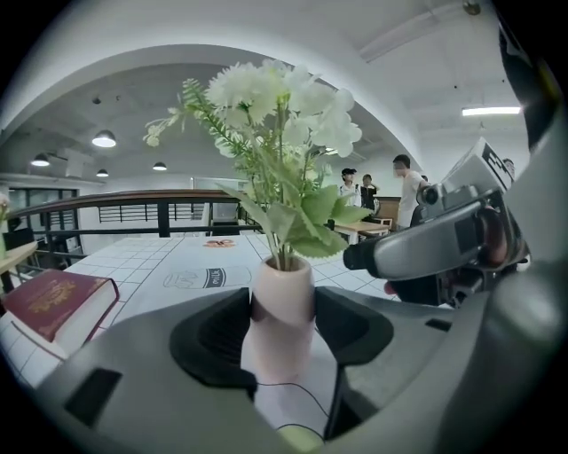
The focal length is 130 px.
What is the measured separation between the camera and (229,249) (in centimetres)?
46.2

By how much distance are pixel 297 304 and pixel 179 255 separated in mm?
440

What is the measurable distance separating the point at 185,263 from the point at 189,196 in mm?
502

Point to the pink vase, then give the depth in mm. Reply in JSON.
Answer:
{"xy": [282, 324], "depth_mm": 83}

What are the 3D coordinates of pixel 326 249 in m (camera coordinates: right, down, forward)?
(0.027, 0.015, 0.081)

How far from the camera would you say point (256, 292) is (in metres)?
0.09

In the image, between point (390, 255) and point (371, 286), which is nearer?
point (390, 255)

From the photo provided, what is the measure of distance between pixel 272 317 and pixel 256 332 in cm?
2.6

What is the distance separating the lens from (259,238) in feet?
2.10

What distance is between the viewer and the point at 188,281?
0.24m

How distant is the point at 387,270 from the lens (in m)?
0.06

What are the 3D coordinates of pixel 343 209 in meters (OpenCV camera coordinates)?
(0.044, -0.012, 0.093)

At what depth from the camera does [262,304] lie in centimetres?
8.4

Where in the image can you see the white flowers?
(280, 93)

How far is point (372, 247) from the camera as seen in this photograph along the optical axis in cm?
7.0

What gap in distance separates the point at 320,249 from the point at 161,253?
51.7 centimetres

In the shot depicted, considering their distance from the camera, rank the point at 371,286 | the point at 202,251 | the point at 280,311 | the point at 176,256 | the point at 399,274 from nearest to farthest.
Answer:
the point at 399,274
the point at 280,311
the point at 371,286
the point at 176,256
the point at 202,251

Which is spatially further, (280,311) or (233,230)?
(233,230)

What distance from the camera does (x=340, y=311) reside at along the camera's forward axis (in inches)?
2.51
